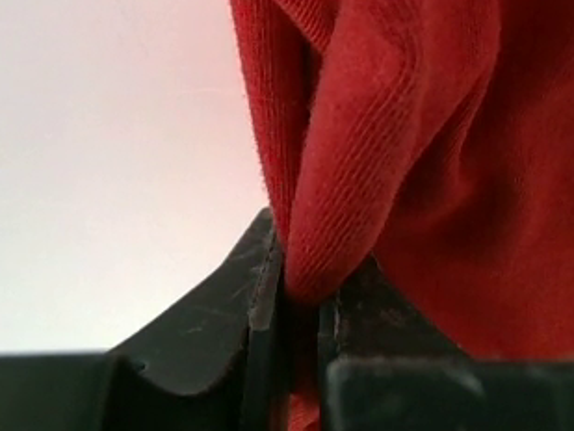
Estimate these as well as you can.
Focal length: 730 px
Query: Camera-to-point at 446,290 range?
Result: 16.4 cm
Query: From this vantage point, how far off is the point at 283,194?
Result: 11.3 cm
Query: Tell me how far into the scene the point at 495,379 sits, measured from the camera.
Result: 3.4 cm
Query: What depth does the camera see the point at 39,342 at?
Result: 32.0 cm
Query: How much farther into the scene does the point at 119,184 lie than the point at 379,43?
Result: 22.9 cm
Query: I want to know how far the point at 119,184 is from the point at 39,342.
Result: 7.4 cm
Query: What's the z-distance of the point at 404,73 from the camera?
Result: 8.8 cm
